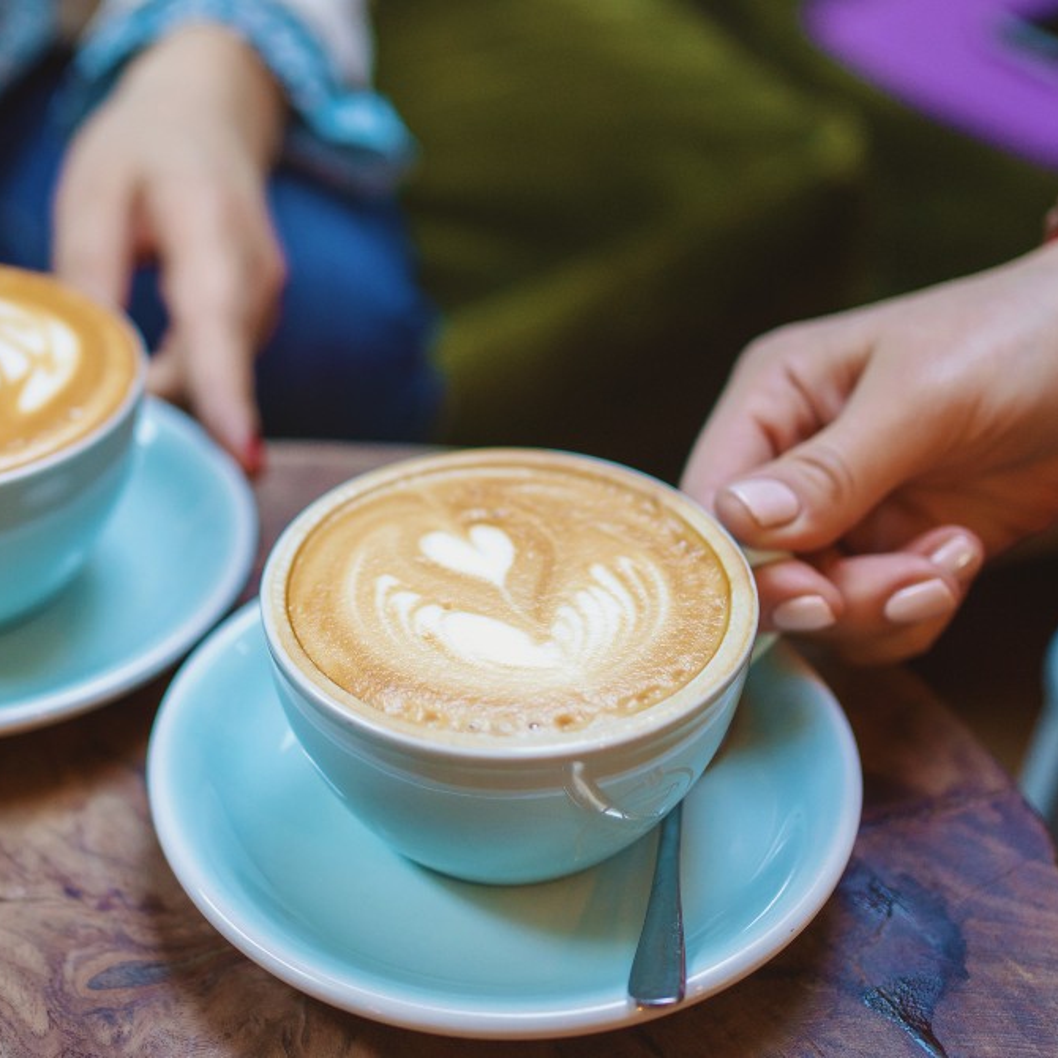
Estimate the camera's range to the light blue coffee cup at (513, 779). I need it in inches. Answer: approximately 14.4 in
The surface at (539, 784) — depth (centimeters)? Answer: approximately 36.7 cm
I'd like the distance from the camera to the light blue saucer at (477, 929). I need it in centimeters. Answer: approximately 39.9 cm
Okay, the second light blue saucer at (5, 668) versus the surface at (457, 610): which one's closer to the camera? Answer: the surface at (457, 610)
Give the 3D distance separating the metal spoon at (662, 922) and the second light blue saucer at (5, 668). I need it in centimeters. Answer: approximately 19.5 cm
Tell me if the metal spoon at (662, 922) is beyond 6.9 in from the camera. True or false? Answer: true
